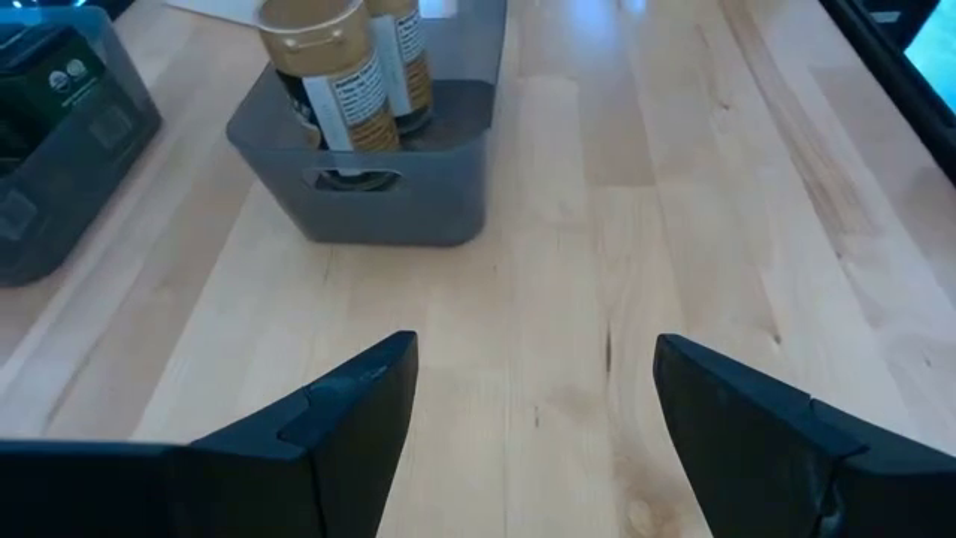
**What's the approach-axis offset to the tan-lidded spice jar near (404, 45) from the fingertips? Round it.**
Approx. 24 centimeters

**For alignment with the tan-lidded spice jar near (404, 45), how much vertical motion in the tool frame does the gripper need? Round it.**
Up: 9 centimeters

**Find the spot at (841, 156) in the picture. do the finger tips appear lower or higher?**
Lower

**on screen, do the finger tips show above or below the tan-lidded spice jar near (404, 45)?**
Below

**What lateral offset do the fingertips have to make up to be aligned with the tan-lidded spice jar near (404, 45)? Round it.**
Left: 6 centimeters

